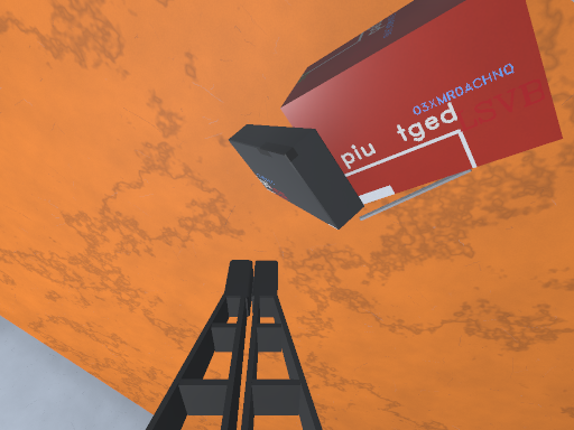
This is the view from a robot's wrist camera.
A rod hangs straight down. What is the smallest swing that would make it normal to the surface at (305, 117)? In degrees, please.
About 0°

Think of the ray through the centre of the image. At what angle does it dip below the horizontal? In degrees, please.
About 46°

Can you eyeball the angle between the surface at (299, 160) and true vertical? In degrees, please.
About 45°

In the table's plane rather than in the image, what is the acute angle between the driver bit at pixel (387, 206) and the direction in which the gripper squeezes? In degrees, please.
About 44°

